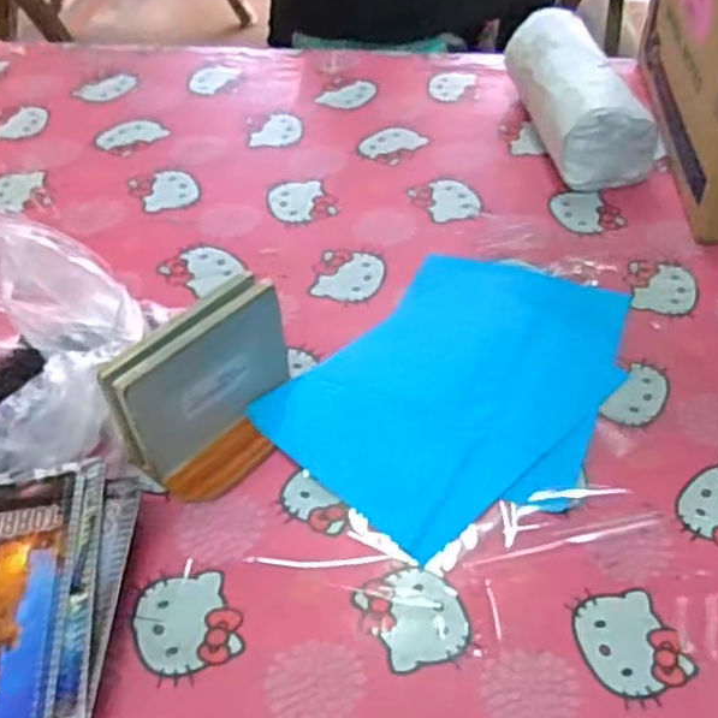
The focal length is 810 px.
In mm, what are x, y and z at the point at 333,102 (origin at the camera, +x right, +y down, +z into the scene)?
(-27, -326, 1095)

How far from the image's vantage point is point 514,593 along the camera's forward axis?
0.579 m

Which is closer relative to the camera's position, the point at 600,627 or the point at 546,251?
the point at 600,627

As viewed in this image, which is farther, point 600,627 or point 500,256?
point 500,256

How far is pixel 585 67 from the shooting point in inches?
36.45

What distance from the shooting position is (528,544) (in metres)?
0.607

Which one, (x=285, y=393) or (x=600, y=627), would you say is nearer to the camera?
(x=600, y=627)

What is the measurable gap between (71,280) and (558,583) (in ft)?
1.554

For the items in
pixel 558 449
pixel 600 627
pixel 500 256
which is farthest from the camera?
pixel 500 256

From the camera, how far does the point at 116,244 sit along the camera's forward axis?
2.957 ft

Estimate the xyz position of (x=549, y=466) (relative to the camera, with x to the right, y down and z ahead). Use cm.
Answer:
(15.8, 9.0, 65.1)

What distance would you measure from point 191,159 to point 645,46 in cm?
59.6

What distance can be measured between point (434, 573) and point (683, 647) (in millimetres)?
186

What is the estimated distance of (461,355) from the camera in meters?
0.755

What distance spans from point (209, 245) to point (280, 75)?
367 mm

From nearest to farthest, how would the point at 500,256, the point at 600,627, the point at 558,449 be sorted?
the point at 600,627
the point at 558,449
the point at 500,256

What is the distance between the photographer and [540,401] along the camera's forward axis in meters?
0.701

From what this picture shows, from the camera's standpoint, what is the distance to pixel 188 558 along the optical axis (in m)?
0.616

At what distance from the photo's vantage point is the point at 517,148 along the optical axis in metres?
0.987

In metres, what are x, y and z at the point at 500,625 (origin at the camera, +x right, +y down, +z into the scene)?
(0.103, 0.194, 0.563)

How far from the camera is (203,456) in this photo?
2.213ft

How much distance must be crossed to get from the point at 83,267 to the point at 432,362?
30.8 centimetres

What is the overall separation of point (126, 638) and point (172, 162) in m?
0.607
